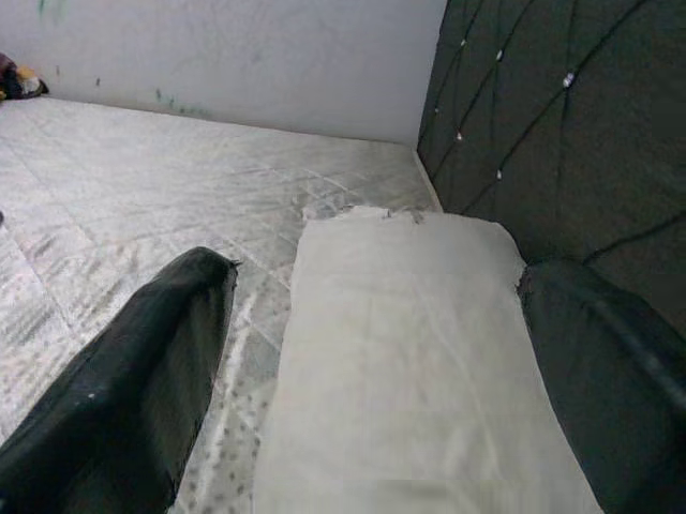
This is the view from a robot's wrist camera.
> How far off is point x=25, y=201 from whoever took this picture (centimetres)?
84.1
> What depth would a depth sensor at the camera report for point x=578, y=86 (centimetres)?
53.9
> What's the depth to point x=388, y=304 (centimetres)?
45.5
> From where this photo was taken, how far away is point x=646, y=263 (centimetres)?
39.8
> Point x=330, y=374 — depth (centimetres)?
40.0
